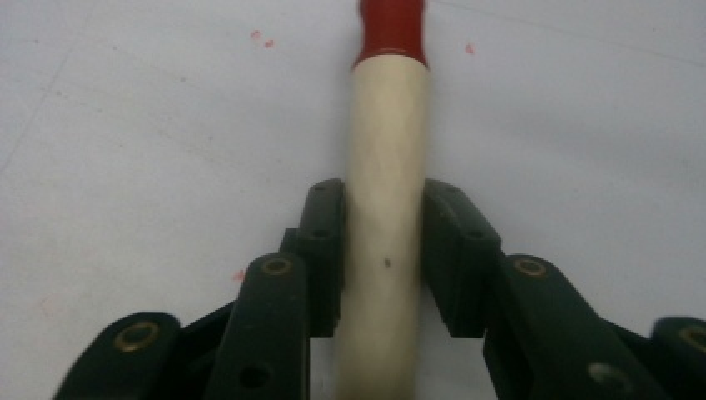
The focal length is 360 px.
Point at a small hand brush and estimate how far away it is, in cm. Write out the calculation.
Pixel: (383, 192)
Edges: (346, 198), (420, 201)
Apparent span = √((420 - 346)² + (201 - 198)²) = 74 px
Physical span ≈ 1.8 cm
Distance = focal length × physical span / apparent span = 360 × 1.8 / 74 = 8.8 cm
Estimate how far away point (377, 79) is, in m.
0.093
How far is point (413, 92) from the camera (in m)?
0.093
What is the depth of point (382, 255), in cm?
8.4
